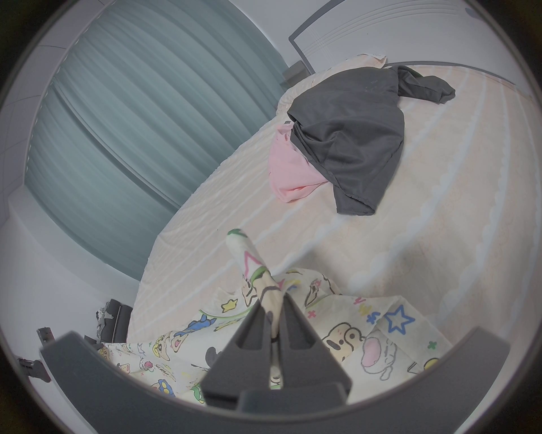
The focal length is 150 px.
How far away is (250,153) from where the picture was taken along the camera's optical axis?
661mm

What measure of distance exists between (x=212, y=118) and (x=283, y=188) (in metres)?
1.237

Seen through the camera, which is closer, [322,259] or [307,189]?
[322,259]

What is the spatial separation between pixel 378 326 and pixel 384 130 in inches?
8.86

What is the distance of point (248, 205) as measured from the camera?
1.175 feet

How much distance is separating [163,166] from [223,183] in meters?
0.962

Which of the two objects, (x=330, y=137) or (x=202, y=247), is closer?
(x=330, y=137)

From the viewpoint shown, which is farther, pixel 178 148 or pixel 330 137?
pixel 178 148

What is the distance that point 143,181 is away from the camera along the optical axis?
43.71 inches

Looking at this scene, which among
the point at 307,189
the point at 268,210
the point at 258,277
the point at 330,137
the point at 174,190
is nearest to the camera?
the point at 258,277

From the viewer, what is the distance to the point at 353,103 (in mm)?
182

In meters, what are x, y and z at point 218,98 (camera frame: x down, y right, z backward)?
(-0.995, -0.435, -0.979)

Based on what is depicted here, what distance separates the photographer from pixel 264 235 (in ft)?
0.841

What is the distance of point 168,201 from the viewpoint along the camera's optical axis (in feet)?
4.238

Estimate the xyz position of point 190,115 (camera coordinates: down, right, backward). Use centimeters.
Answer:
(-85.4, -67.1, -98.1)

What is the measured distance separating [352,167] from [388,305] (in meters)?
0.174

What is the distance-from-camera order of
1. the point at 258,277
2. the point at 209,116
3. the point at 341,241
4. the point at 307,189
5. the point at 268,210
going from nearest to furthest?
the point at 258,277, the point at 341,241, the point at 307,189, the point at 268,210, the point at 209,116

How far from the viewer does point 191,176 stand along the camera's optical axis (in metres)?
1.252

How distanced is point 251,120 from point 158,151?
0.886 metres

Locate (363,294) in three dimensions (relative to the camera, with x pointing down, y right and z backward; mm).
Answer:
(75, 90, -116)

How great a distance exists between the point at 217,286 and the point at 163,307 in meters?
0.291

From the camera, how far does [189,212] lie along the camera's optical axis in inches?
29.05

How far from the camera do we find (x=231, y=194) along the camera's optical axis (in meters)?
0.485
